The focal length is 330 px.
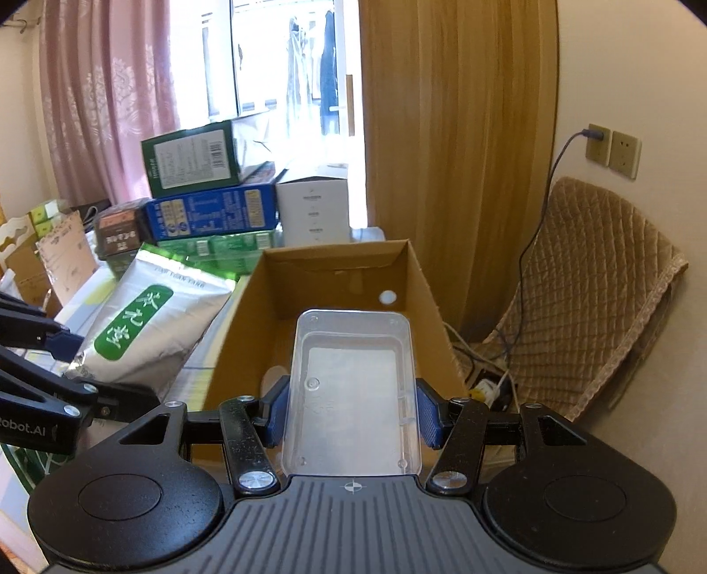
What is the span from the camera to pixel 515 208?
78.5 cm

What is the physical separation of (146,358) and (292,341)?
1.126 ft

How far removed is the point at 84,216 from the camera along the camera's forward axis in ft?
4.017

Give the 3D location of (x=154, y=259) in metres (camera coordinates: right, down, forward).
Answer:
(-0.135, -0.032, 0.196)

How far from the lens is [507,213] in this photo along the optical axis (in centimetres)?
79.4

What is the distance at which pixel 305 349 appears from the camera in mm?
144

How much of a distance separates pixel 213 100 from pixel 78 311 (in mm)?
1375

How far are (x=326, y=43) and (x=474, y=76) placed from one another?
61.03 inches

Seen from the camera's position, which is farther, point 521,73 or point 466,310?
point 466,310

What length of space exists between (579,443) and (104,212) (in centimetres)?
87.7

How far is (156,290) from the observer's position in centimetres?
17.6

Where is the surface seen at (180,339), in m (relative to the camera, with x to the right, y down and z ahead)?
(-0.096, 0.019, 0.167)

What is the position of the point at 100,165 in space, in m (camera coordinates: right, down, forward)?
(-1.365, -0.760, 1.281)

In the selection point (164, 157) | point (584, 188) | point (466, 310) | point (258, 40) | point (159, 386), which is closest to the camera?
point (159, 386)

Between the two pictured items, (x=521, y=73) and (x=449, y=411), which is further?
(x=521, y=73)

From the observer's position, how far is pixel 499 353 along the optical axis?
34.31 inches

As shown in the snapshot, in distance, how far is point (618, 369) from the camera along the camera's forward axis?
49.5cm

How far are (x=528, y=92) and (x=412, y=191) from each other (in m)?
0.404

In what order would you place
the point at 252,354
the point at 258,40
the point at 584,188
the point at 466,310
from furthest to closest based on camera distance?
the point at 258,40
the point at 466,310
the point at 584,188
the point at 252,354

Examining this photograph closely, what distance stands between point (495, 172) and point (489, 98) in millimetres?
192

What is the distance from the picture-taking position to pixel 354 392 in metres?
0.129

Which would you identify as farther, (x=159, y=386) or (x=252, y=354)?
(x=252, y=354)

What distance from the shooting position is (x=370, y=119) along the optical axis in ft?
2.132
